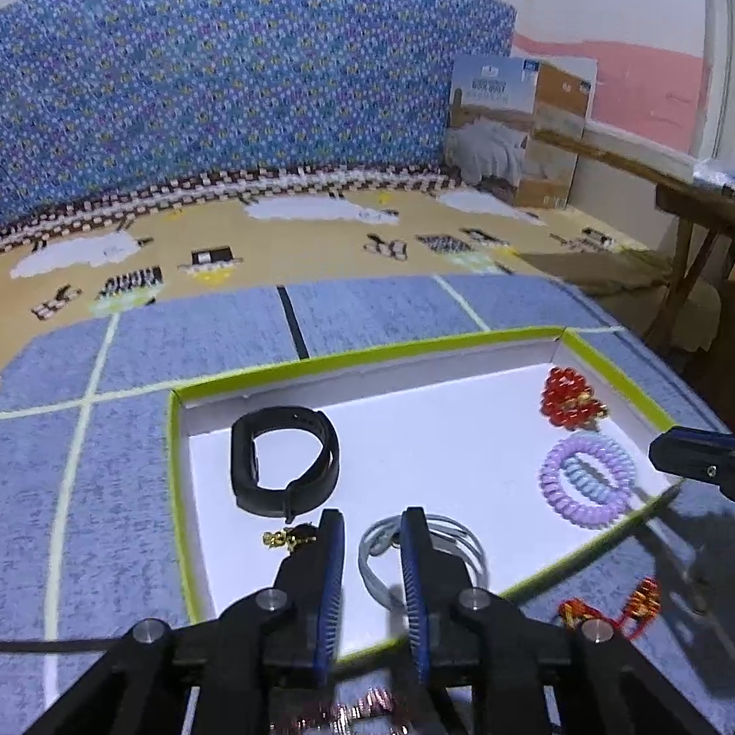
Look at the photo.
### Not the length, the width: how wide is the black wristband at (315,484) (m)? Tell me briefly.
Looks like 0.051 m.

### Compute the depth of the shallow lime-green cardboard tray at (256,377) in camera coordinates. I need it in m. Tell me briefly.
Approximately 0.213 m.

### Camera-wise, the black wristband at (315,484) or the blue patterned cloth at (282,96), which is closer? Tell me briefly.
The black wristband, it seems.

